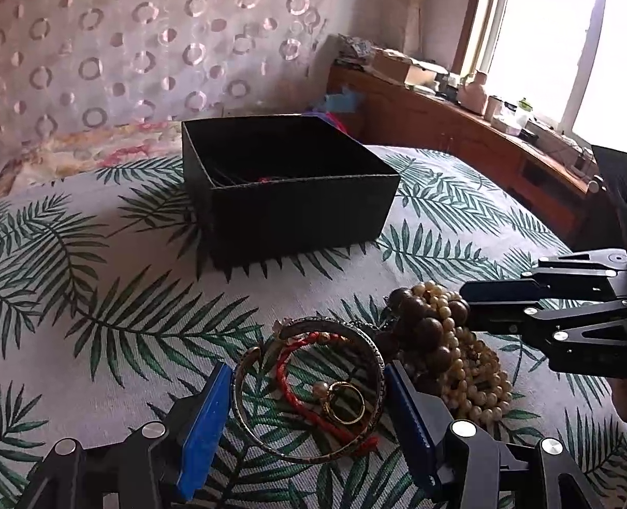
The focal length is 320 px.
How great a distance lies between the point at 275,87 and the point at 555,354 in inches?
86.35

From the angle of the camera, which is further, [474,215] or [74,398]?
[474,215]

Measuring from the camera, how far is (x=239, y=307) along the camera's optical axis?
0.558ft

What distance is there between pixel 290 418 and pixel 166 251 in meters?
0.13

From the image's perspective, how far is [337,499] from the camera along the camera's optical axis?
0.329 feet

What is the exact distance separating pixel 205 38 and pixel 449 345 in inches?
81.61

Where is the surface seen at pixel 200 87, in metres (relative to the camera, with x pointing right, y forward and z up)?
(-0.697, 1.724, 1.070)

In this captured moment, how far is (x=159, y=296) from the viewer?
166mm

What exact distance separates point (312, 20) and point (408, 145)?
1.10 meters

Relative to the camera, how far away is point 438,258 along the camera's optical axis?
0.24 metres

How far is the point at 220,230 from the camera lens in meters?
0.17

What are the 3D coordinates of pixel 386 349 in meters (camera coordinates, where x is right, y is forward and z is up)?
(0.037, 0.150, -0.047)

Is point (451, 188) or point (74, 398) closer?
point (74, 398)

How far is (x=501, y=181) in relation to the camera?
1.19 meters

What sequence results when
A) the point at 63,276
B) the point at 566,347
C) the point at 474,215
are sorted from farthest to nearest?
the point at 474,215 > the point at 63,276 > the point at 566,347

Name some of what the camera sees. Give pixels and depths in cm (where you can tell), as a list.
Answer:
- black box [300,205]: 18.4 cm
- leaf-print table [67,267]: 16.7 cm
- gold ring [345,401]
- red cord bracelet [289,391]

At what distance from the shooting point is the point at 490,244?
0.915 feet

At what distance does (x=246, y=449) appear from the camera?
0.11 m
